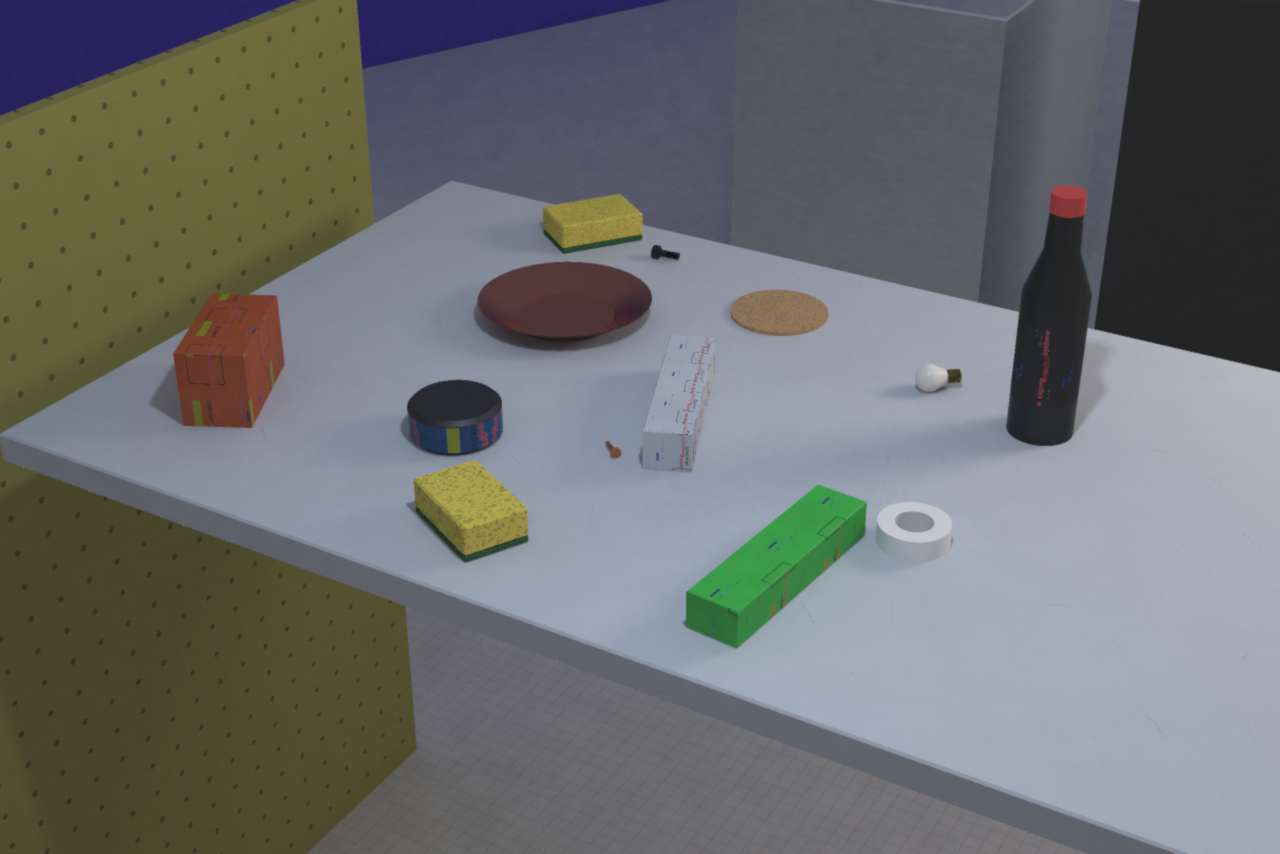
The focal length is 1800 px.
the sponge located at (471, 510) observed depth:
1.45 m
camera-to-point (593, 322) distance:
1.81 m
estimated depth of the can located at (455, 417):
1.58 m
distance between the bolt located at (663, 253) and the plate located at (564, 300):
0.15 m
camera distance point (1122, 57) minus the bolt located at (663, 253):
3.56 m
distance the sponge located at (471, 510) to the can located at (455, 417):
0.15 m
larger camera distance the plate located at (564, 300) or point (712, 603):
the plate located at (564, 300)
